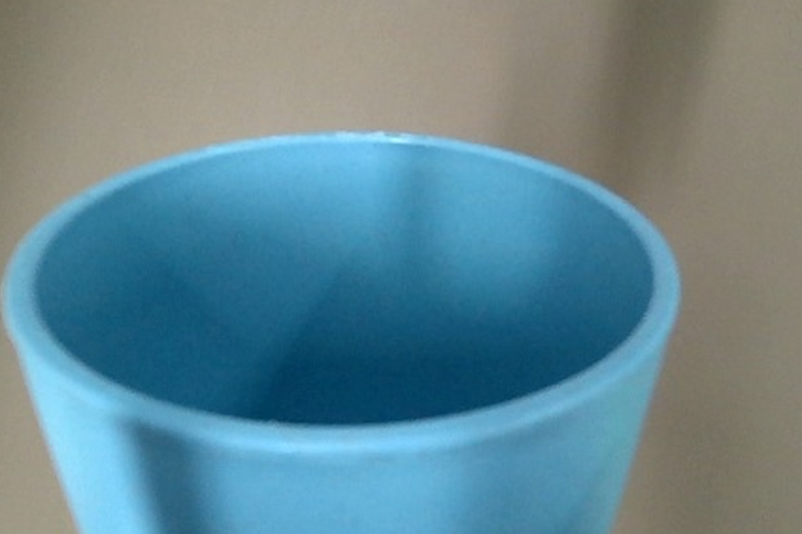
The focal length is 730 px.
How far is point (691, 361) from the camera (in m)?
0.475
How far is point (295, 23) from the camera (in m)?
0.478
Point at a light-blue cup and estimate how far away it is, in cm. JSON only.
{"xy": [342, 368], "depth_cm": 15.1}
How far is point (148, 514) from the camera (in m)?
0.081
